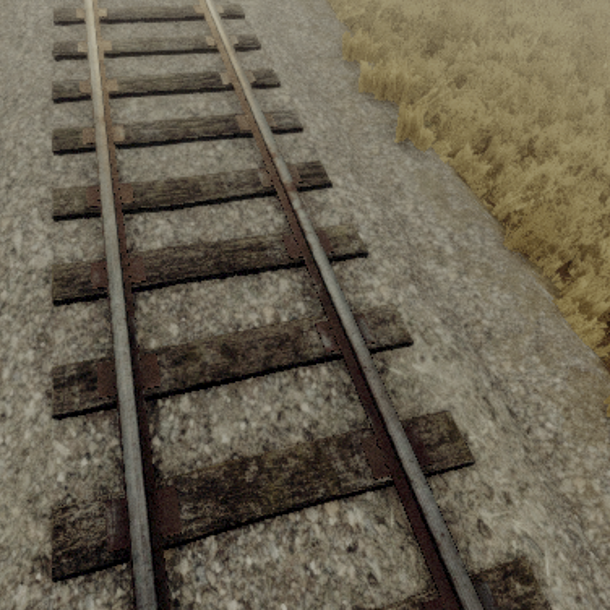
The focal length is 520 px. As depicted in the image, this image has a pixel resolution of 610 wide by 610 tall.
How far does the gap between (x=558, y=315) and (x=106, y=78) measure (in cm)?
542

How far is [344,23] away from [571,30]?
3.82 m

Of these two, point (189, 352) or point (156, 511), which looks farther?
point (189, 352)

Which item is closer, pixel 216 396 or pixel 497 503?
pixel 497 503

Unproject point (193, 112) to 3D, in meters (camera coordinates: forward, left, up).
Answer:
(5.88, 1.20, 2.08)

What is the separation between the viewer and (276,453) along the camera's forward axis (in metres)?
3.18

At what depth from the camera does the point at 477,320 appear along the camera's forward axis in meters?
4.28

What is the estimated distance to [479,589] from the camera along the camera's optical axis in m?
2.69

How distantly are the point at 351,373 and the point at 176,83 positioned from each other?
434cm

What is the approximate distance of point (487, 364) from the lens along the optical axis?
3.98 m

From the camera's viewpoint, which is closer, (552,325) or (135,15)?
(552,325)

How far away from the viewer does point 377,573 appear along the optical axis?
2.78 meters

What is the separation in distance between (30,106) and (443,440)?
5460 millimetres

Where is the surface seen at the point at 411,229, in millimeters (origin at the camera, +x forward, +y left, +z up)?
(5013, -1030, 709)

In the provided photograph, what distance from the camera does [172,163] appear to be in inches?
207

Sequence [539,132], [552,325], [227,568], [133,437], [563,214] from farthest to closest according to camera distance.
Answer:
1. [539,132]
2. [563,214]
3. [552,325]
4. [133,437]
5. [227,568]

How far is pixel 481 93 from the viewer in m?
7.64

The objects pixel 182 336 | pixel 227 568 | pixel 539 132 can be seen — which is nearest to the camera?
pixel 227 568

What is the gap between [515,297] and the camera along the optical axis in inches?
177

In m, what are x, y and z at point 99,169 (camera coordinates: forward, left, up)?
(4.71, 1.79, 1.17)

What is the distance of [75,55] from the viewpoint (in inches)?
255

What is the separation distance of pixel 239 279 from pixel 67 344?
1346mm

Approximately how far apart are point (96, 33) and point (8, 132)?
185cm
